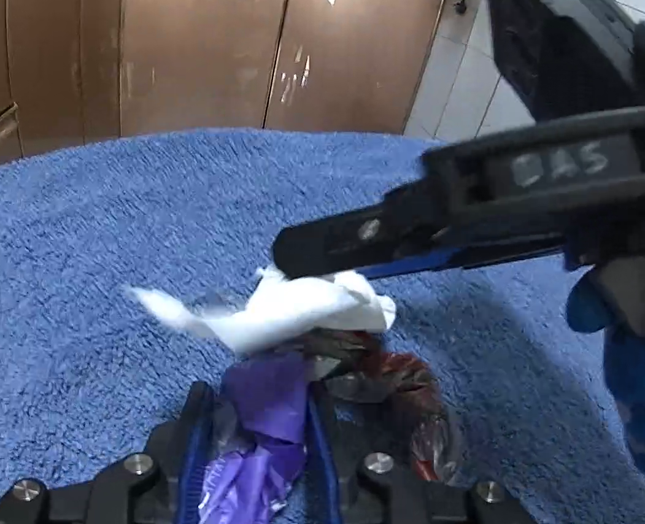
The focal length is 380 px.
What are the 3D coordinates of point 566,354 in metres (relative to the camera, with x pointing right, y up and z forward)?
(0.145, -0.048, 0.181)

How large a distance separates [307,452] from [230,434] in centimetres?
2.4

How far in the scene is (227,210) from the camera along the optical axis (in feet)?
0.616

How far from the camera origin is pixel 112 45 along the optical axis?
29.09 inches

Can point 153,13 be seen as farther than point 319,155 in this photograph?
Yes

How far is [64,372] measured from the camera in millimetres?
99

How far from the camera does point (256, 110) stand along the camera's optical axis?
1.045m

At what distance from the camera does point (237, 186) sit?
0.679ft

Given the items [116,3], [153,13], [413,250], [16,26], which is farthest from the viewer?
[153,13]

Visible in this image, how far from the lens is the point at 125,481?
58 millimetres

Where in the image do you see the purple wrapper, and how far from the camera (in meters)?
(259, 434), 0.096 meters

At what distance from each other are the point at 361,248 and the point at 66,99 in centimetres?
74.0

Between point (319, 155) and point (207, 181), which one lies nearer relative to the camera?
point (207, 181)

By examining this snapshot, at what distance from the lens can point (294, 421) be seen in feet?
0.328

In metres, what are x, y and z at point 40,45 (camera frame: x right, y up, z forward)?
(-0.413, 0.358, 0.393)

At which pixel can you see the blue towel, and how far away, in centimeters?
(19, 262), 12.4 centimeters

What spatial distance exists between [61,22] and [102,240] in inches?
23.99

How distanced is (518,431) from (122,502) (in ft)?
0.494

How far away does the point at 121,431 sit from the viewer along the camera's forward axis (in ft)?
0.304
